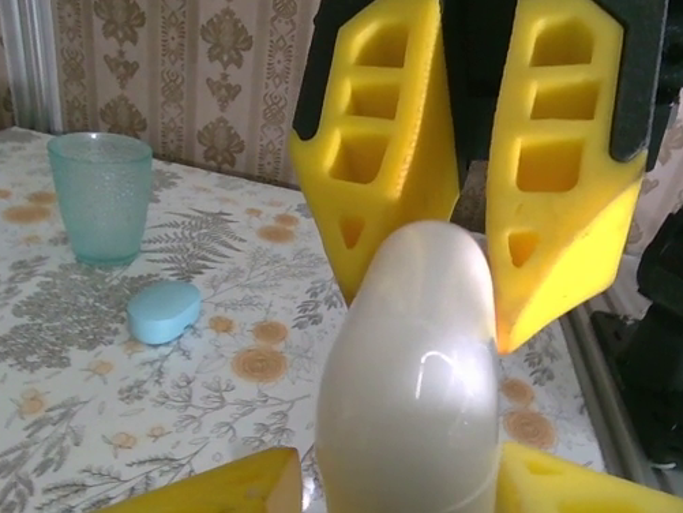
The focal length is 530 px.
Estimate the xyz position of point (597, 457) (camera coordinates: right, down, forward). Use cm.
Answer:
(18.1, 14.2, 35.6)

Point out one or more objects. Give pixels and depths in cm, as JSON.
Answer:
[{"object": "light-blue charging case", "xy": [165, 313], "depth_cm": 38.9}]

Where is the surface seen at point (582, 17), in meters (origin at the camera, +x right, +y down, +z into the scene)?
(0.043, -0.043, 0.093)

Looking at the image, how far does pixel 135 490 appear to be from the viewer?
28.8 cm

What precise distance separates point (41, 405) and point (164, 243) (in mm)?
223

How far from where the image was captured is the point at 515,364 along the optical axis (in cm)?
43.9

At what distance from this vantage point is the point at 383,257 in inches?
3.53

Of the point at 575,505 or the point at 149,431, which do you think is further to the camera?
the point at 149,431

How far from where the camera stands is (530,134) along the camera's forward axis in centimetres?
8.9

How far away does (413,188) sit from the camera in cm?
10.4

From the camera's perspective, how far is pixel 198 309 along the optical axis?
41.8 cm

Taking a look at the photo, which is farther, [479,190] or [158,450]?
[479,190]

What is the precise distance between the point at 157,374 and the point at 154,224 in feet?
0.76

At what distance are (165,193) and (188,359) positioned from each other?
0.987 ft

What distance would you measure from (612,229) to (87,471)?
0.995 ft

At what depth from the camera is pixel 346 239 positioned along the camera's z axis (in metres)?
0.10

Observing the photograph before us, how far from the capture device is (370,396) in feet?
0.24

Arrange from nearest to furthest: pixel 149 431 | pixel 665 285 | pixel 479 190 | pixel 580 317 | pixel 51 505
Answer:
pixel 51 505
pixel 149 431
pixel 665 285
pixel 580 317
pixel 479 190
